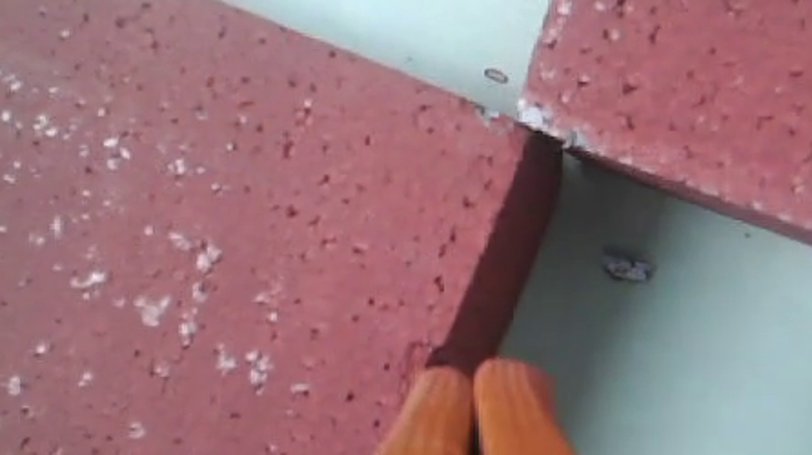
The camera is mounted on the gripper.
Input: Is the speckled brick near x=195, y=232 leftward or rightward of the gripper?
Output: Left for the speckled brick near x=195, y=232.
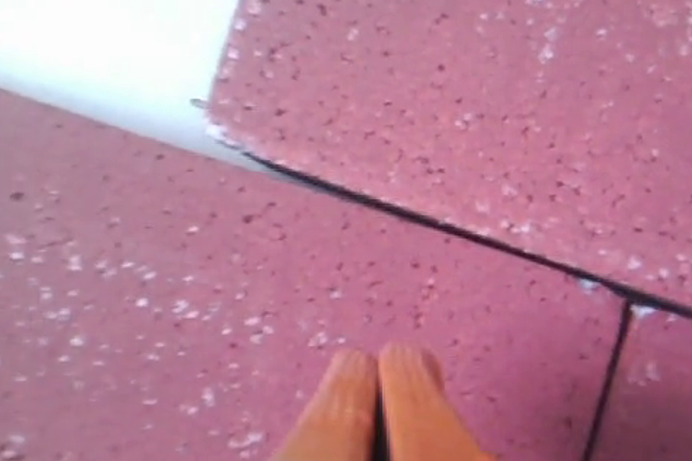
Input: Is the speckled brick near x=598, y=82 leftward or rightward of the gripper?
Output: Right for the speckled brick near x=598, y=82.
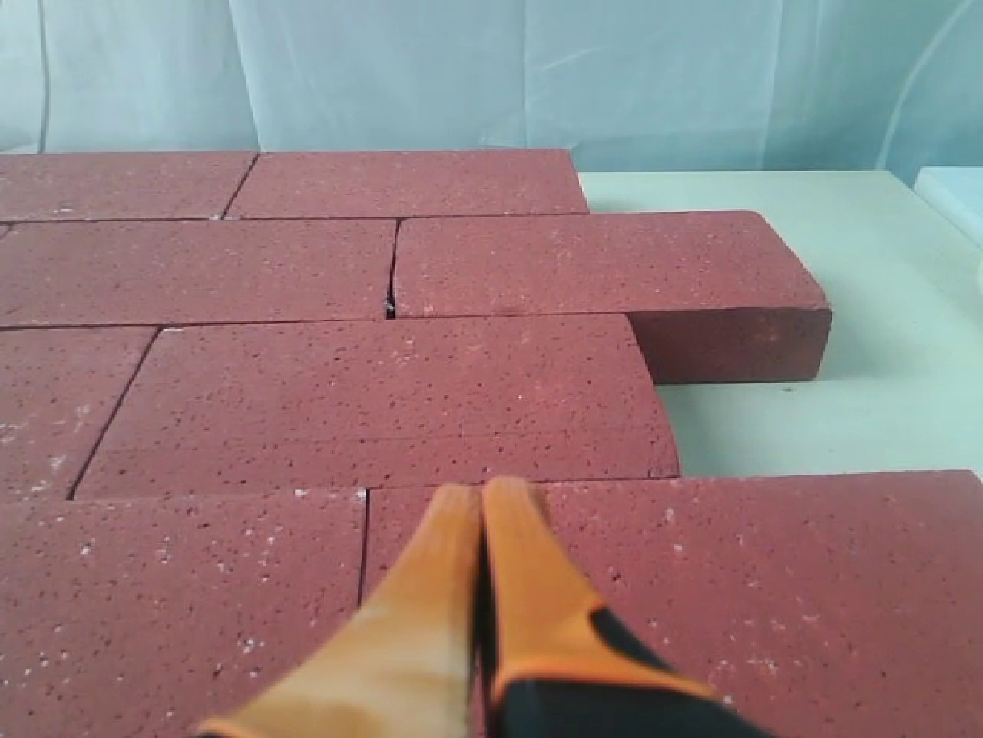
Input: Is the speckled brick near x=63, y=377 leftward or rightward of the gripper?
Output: Left for the speckled brick near x=63, y=377.
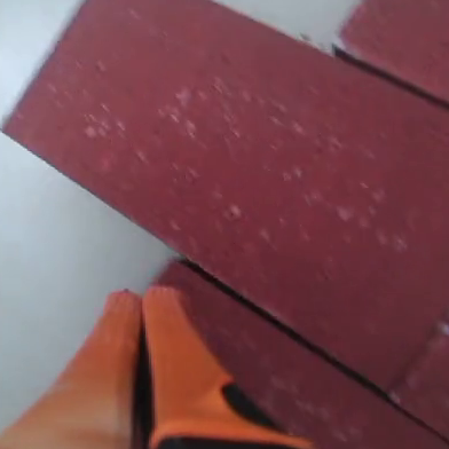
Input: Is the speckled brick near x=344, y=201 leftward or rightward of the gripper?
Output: Right for the speckled brick near x=344, y=201.
